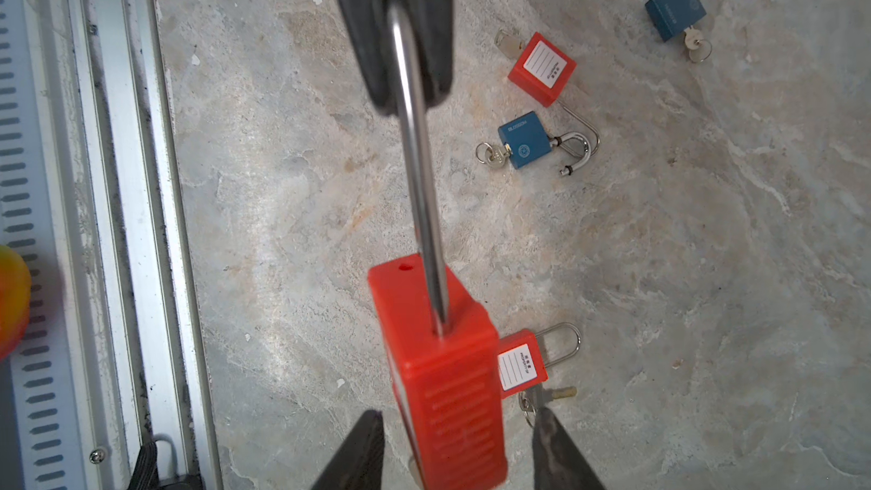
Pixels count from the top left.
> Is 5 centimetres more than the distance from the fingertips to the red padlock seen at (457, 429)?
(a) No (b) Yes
(b) Yes
